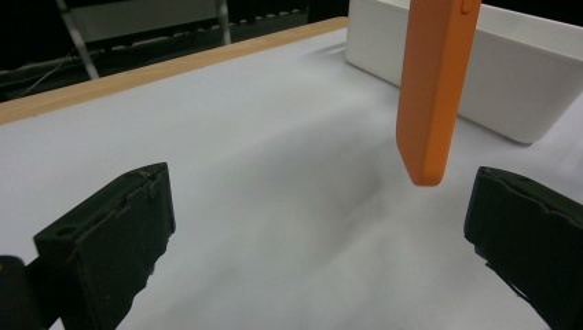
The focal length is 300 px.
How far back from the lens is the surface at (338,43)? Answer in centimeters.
approx. 49.4 cm
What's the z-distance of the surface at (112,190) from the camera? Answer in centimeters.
approx. 7.2 cm
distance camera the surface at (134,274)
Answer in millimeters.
approx. 71 mm
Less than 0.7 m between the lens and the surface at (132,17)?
no
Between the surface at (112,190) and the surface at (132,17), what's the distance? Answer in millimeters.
approx. 1738 mm
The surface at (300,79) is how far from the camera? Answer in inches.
approx. 15.7 in
